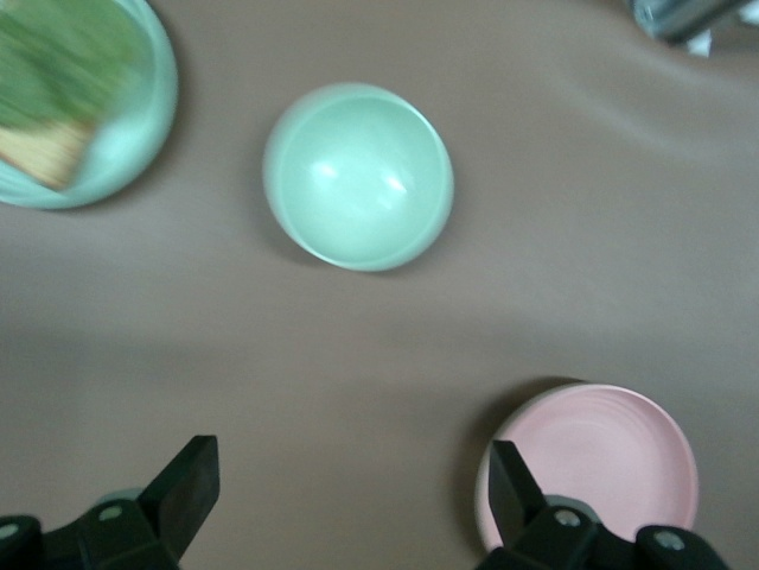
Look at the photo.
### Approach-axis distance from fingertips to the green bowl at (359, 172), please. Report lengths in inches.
Still 9.1 inches.

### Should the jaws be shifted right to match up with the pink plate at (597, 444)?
Yep.

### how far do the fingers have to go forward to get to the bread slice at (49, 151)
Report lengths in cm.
About 19.3 centimeters along the axis.

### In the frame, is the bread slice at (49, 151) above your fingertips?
Yep.

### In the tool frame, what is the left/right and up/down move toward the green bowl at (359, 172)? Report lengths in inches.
In the end effector's frame, pointing the fingers straight at the green bowl at (359, 172) calls for a shift of 0.4 inches left and 5.5 inches up.

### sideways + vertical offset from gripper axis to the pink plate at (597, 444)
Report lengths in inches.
It's 8.0 inches right and 3.9 inches down in the gripper's frame.

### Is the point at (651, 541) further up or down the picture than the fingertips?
The point at (651, 541) is further down in the picture.

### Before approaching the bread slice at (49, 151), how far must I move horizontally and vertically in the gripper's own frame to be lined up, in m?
Move 0.242 meters left and 0.150 meters up.

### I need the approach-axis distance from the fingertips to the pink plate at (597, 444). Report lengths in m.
The pink plate at (597, 444): 0.239 meters.

